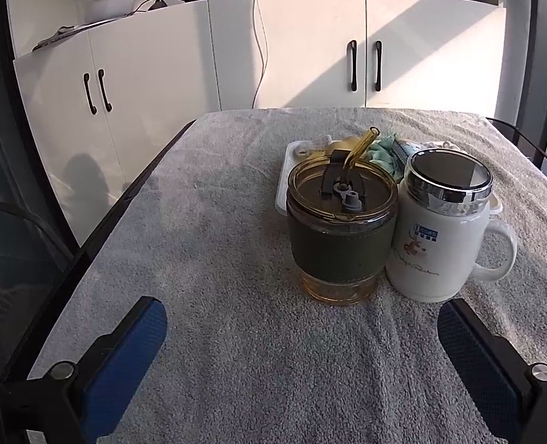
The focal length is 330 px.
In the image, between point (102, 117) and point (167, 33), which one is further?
point (102, 117)

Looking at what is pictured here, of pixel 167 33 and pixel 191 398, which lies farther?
pixel 167 33

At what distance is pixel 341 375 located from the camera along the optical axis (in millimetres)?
237

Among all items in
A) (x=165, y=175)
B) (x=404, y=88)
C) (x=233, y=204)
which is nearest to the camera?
(x=233, y=204)

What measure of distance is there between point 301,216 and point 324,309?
3.98 inches

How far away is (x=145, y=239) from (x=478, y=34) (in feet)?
2.868

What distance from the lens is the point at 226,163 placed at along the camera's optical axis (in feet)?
1.776

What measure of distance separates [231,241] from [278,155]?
22.0cm

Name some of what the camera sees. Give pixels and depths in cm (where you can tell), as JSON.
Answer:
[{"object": "lidded white mug", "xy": [442, 240], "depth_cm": 23.4}, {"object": "tray", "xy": [283, 192]}]

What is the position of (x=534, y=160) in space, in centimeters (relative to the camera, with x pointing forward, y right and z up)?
(48.9, 50.8, 11.6)

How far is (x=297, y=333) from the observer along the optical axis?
0.895ft

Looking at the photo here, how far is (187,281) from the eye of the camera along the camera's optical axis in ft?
1.097

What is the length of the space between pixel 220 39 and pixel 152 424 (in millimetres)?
810

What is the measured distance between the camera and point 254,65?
2.531 feet

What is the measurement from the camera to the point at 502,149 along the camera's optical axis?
51.0cm

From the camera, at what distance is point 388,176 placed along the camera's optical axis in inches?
10.18

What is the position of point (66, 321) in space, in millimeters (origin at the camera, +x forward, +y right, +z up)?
(297, -226, -109)

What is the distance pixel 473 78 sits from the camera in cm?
70.0
